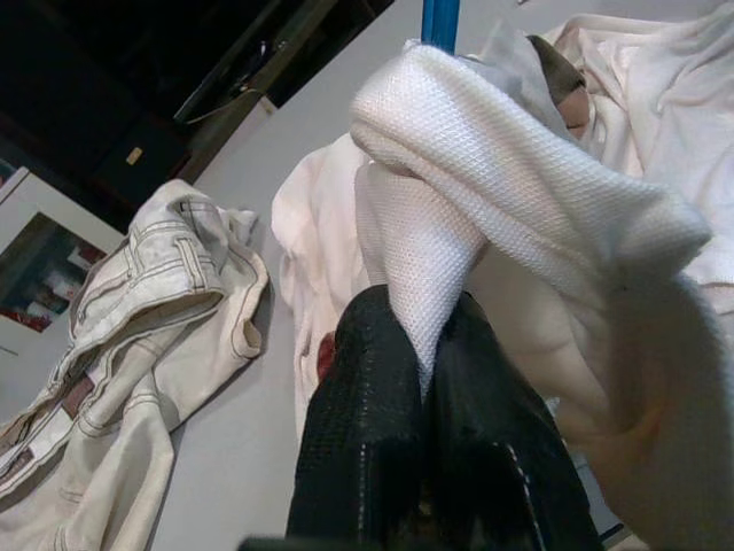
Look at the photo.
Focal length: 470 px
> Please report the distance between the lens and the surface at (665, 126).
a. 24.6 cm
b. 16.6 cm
a. 24.6 cm
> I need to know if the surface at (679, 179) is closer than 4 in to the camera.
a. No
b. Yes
a. No
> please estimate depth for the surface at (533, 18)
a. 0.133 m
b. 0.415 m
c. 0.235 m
b. 0.415 m
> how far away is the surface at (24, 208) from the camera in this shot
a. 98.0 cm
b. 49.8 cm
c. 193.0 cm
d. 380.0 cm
a. 98.0 cm
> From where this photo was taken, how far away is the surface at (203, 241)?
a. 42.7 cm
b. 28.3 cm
a. 42.7 cm
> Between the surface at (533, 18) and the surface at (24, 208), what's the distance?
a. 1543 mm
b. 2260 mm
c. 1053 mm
c. 1053 mm
